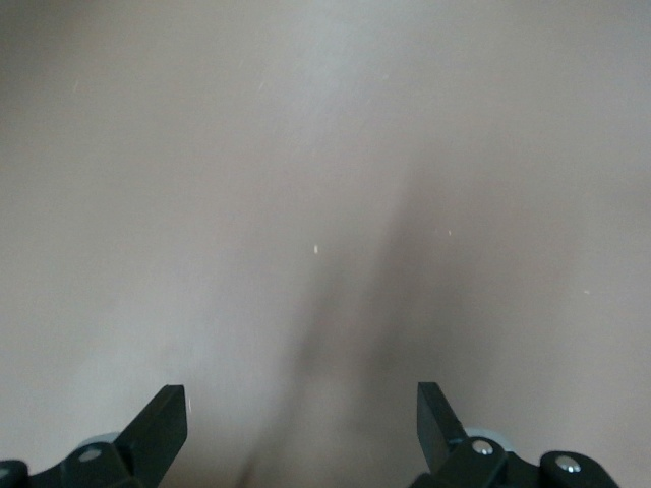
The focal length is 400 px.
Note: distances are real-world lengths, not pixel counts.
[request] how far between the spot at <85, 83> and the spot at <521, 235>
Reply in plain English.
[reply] A straight line from the spot at <85, 83> to the spot at <521, 235> would be 47.6 cm long.
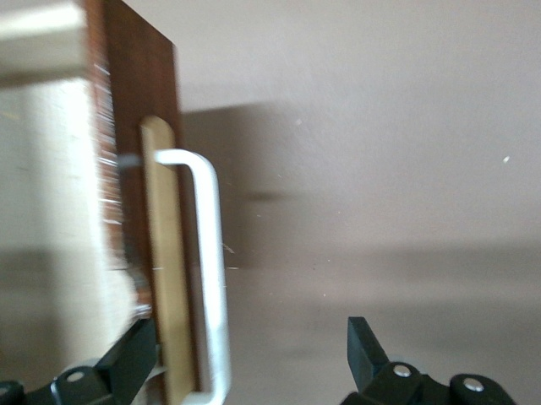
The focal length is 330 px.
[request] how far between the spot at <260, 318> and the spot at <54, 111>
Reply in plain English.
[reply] A straight line from the spot at <260, 318> to the spot at <54, 111> would be 26.7 cm long.
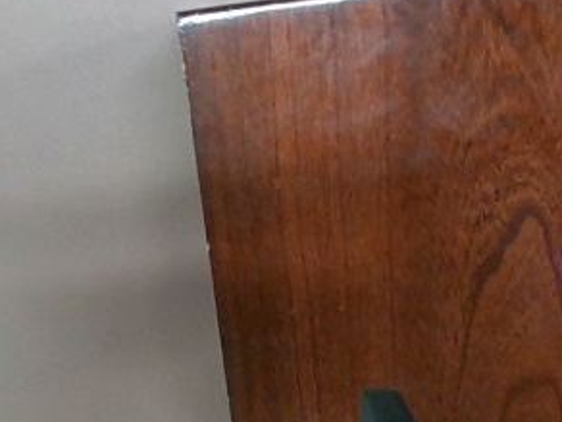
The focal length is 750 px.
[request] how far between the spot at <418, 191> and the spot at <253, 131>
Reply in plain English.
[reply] A straight line from the spot at <418, 191> to the spot at <253, 131> would be 8.5 cm long.
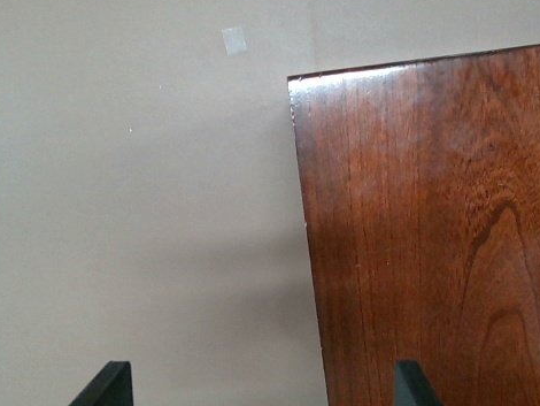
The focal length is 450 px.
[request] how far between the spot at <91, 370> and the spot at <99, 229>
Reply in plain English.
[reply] A straight line from the spot at <91, 370> to the spot at <99, 229> would be 19.4 cm long.
